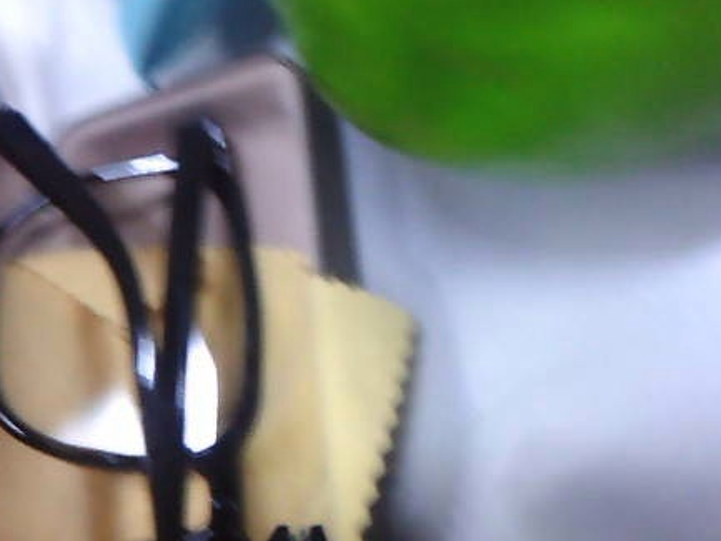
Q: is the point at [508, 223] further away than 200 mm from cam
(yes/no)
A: No
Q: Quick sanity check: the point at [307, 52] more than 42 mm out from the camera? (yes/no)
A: Yes
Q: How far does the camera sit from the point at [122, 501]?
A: 139 mm
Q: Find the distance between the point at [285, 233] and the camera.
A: 141 mm
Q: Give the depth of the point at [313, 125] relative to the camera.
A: 146 mm
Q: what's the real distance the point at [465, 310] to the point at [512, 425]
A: 21 mm
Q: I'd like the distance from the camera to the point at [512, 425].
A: 131 mm
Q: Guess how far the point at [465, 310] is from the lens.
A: 137 mm
